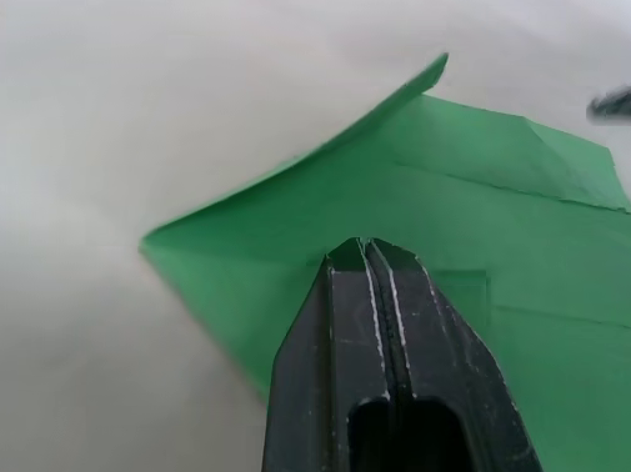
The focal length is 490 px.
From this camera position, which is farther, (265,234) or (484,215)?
(484,215)

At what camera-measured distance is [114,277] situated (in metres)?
0.100

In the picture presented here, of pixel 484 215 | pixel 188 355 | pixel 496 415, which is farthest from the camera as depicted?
pixel 484 215

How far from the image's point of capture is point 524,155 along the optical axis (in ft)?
0.487

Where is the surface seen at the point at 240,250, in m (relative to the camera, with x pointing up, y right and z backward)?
(-0.003, -0.015, -0.101)

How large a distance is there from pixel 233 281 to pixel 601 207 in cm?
11.3

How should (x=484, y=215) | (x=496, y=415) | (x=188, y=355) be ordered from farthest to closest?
(x=484, y=215), (x=188, y=355), (x=496, y=415)

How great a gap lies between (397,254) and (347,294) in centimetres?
1.5

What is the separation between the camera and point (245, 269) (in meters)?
0.099

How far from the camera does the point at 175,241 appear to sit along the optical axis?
101mm

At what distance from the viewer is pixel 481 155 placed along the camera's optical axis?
14.2 cm

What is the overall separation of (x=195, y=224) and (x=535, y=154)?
0.108 m

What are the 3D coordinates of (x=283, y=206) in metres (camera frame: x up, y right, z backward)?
(0.007, -0.007, -0.110)

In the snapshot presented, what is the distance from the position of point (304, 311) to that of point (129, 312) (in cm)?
4.4

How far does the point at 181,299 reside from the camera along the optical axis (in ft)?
0.324

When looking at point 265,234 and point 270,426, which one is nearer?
point 270,426

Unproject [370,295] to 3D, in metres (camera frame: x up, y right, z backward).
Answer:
(-0.008, 0.008, -0.069)

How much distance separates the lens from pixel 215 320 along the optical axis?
93mm

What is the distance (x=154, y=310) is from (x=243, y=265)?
0.019m

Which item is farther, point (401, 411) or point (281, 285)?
point (281, 285)

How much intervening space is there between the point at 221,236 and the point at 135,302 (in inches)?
0.83

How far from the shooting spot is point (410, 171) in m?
0.127

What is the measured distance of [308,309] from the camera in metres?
0.070
